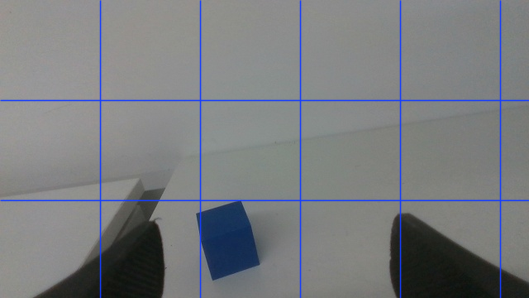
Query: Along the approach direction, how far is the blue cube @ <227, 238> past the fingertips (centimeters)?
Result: 20.2 cm
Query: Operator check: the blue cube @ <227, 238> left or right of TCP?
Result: Left
